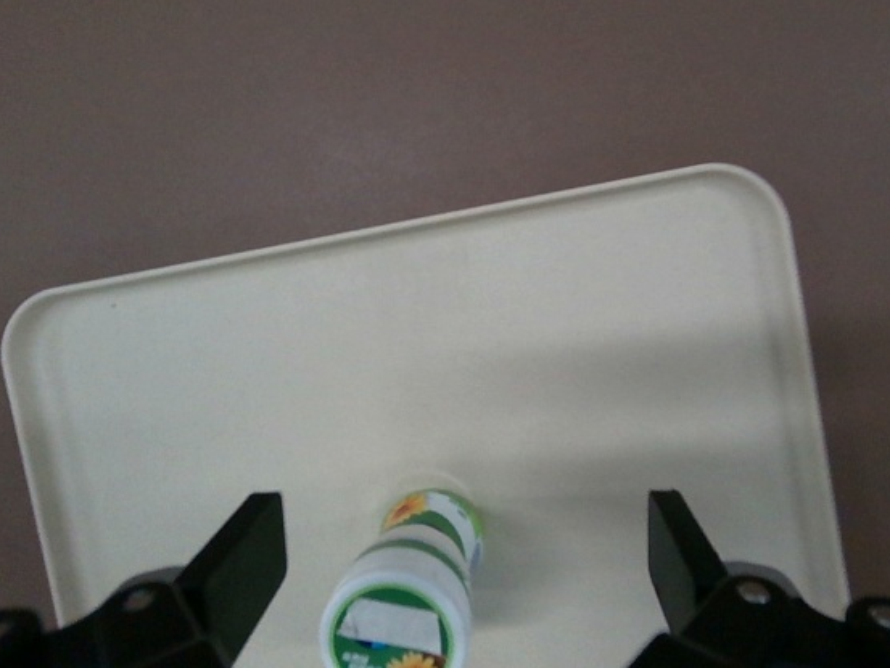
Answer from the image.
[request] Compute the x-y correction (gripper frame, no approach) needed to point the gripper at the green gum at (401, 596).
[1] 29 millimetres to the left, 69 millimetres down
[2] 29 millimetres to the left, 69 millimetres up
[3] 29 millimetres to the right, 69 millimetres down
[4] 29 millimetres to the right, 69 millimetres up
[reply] [1]
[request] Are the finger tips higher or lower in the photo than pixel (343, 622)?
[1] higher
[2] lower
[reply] [1]
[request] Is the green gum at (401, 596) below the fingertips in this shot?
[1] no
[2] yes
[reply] [2]
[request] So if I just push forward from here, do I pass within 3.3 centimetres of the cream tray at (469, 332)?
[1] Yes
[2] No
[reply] [1]
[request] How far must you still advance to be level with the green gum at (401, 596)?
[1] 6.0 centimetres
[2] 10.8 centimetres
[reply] [1]
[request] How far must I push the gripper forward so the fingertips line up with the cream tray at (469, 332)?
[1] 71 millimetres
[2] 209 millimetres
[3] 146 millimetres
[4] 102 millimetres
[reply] [3]
